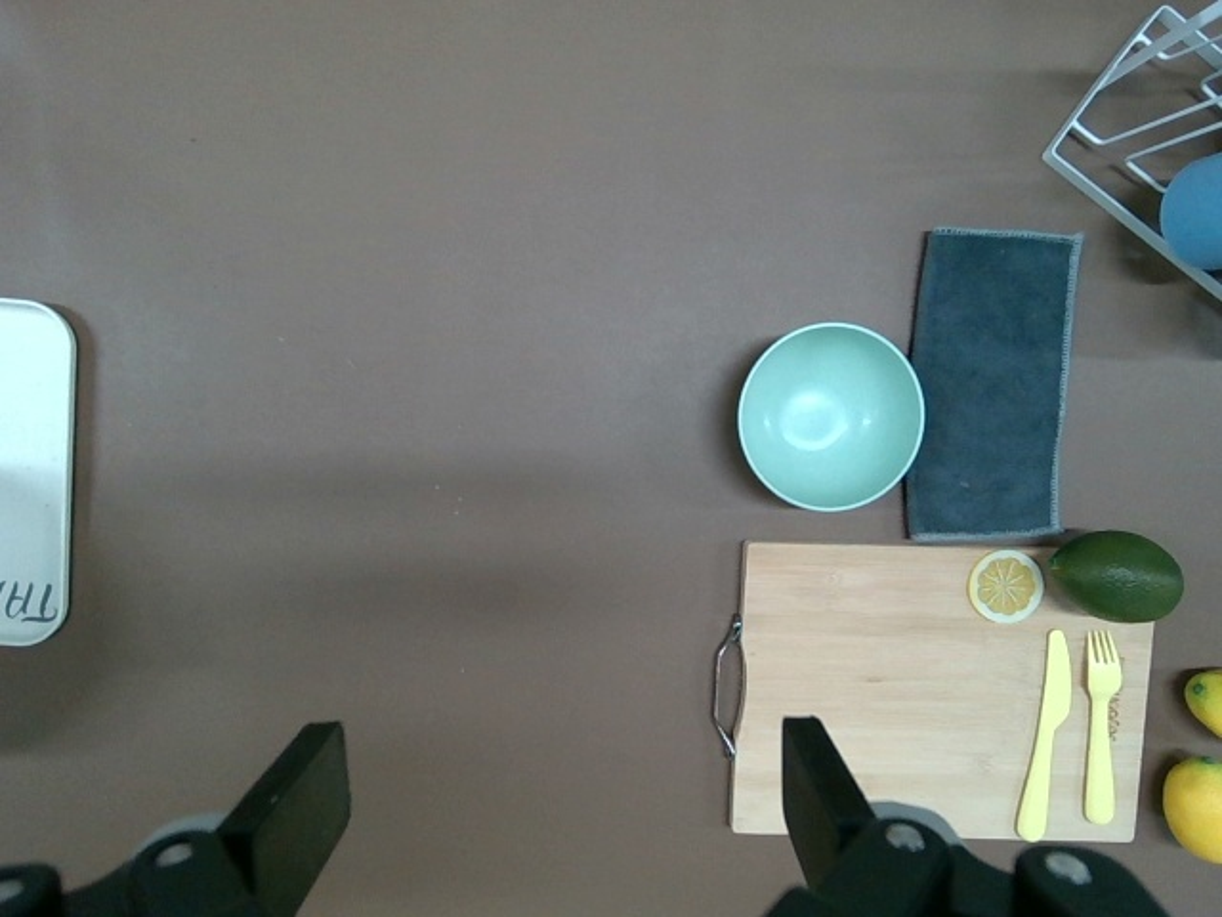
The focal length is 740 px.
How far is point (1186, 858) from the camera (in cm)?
60.4
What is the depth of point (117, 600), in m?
0.575
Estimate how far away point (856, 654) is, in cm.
57.6
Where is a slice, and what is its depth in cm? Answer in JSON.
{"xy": [1007, 581], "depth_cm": 57.1}
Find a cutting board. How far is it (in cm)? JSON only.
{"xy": [867, 639], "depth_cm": 57.6}
